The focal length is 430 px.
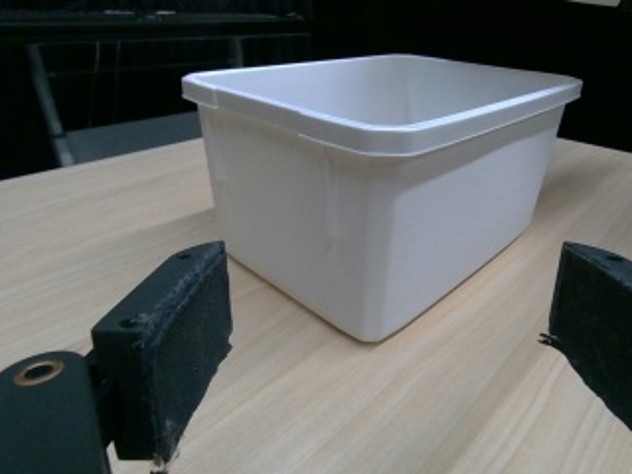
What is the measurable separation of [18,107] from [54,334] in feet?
5.341

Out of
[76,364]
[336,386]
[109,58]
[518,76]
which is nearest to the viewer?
[76,364]

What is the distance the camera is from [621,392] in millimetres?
76

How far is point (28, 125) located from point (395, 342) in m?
1.760

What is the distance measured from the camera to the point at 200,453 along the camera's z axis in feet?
0.642

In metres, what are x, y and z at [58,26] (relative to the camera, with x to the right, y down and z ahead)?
(-0.578, -0.475, 1.017)

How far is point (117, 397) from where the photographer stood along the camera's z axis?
0.066 meters

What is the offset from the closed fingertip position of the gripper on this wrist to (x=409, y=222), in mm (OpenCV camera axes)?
(29, -15, 105)

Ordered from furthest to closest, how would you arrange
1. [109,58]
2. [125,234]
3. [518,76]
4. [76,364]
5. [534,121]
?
[109,58] → [125,234] → [518,76] → [534,121] → [76,364]

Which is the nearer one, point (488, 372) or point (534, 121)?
point (488, 372)

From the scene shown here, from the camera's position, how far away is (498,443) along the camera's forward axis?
0.192m

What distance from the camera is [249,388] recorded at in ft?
0.744

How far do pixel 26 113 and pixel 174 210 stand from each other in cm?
150.6

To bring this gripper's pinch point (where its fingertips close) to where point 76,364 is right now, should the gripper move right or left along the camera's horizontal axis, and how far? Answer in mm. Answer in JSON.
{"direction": "left", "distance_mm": 54}

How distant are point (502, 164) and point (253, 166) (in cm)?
15.8

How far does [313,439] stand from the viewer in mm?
199

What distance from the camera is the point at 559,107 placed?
0.297 meters

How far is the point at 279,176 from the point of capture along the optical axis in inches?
9.66

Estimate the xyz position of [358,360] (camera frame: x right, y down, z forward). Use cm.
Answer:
(2.4, 7.0, 24.1)

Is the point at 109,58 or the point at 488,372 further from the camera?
the point at 109,58

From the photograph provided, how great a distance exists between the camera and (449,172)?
8.89 inches

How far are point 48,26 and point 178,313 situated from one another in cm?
119.8

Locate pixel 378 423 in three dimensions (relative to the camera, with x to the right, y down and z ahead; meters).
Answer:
(0.030, 0.090, 0.204)

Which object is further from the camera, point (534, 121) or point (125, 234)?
point (125, 234)

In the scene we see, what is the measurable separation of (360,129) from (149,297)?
0.131 metres

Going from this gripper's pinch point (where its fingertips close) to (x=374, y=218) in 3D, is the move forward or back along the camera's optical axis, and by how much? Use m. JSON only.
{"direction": "forward", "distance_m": 0.093}

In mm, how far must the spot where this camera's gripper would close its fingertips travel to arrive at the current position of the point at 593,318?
48
